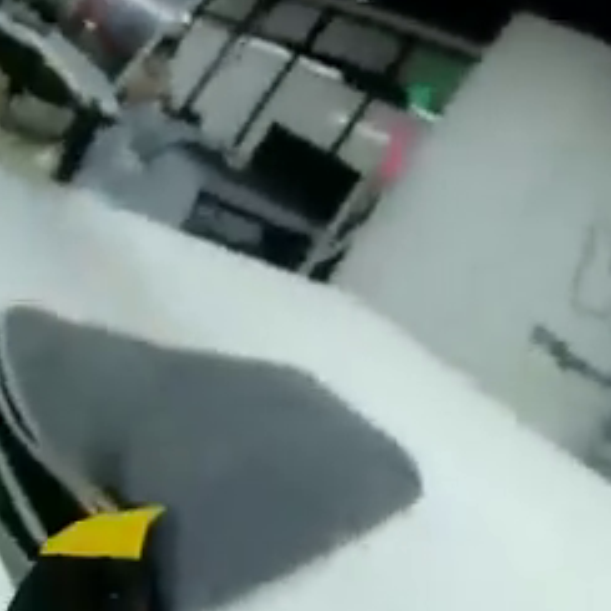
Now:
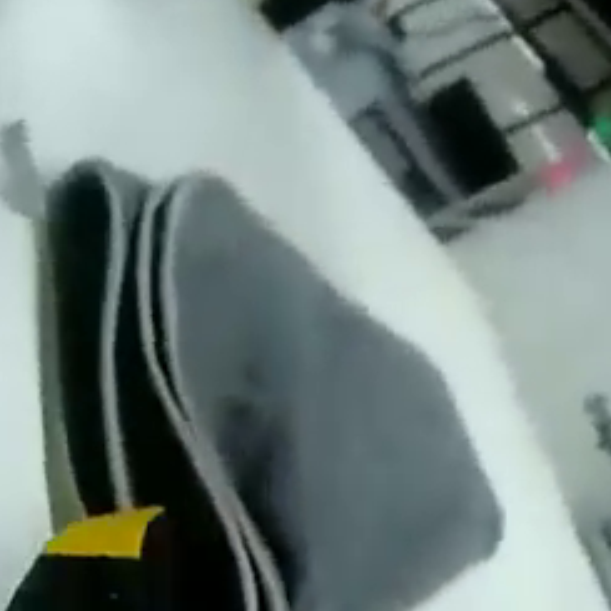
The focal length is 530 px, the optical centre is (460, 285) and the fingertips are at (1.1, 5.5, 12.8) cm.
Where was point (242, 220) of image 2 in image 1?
[54, 324]
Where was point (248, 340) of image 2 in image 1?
[92, 403]
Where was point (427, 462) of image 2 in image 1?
[310, 441]
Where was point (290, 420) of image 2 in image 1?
[134, 441]
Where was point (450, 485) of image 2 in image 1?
[346, 452]
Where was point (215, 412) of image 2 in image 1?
[83, 458]
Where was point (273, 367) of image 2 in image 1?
[111, 413]
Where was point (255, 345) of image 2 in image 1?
[92, 404]
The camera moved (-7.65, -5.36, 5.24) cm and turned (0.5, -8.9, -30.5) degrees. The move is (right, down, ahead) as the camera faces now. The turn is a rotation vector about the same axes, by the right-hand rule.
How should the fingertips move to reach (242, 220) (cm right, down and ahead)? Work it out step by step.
Same point in image 1: (54, 324)
Lens distortion: too large to triangulate
Depth ≈ 20.9 cm
Right of the camera ≈ -9.2 cm
Down from the camera ≈ -2.8 cm
From the fingertips = (right, down, depth) - fingertips = (-9.2, -2.8, 20.9) - (1.1, 5.5, 12.8) = (-10.3, -8.3, 8.1) cm
If I closed now, would that point be between the fingertips? no
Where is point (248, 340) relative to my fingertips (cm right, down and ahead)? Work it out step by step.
Same point in image 1: (92, 403)
Lens distortion: too large to triangulate
Depth ≈ 18.2 cm
Right of the camera ≈ -7.8 cm
Down from the camera ≈ 2.0 cm
From the fingertips = (right, down, depth) - fingertips = (-7.8, 2.0, 18.2) - (1.1, 5.5, 12.8) = (-8.9, -3.5, 5.4) cm
If I closed now, would that point be between the fingertips? no
